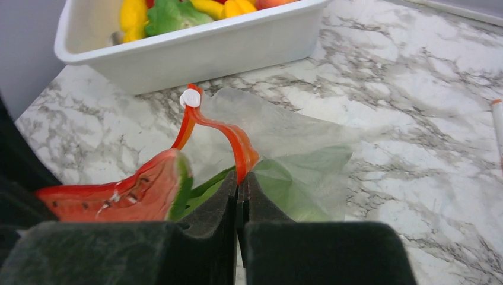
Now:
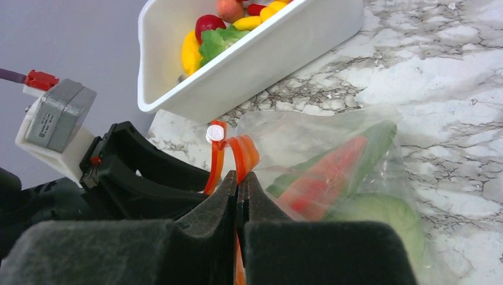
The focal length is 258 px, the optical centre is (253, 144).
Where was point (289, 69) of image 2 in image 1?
[238, 68]
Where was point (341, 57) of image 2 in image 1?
[287, 74]
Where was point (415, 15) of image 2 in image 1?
[353, 61]
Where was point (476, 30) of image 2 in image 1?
[389, 91]
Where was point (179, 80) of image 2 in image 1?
[113, 37]
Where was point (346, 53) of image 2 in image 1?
[292, 72]
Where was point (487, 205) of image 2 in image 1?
hidden
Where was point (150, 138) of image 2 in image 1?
[53, 90]
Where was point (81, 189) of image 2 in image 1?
out of view
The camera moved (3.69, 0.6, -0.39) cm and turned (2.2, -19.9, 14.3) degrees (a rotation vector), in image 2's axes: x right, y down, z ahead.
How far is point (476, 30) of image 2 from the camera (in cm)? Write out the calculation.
Match in image 1: (389, 91)
Lens distortion: small
With the camera's turn undone = (389, 91) rotated by (-2.2, 19.9, -14.3) degrees = (508, 33)
Parallax in x = 508 - 476 = 32 px
Pixels from centre = 508 - 253 = 255 px
Depth = (focal length * move right - pixels from centre * move ahead) / parallax = (258 * 3.69 - 255 * (-0.39)) / 32 = (952.02 - (-99.45)) / 32 = 1051.47 / 32 = 32.9 cm
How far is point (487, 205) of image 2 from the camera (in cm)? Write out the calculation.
Match in image 1: hidden, so can't triangulate
Depth: about 27.9 cm
